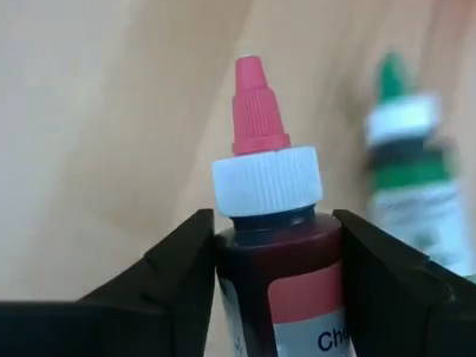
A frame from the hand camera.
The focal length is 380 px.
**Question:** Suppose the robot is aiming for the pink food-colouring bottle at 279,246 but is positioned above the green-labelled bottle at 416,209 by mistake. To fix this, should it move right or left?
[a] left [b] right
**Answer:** a

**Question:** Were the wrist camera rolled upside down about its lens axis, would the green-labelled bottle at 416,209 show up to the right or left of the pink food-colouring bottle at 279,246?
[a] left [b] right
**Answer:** a

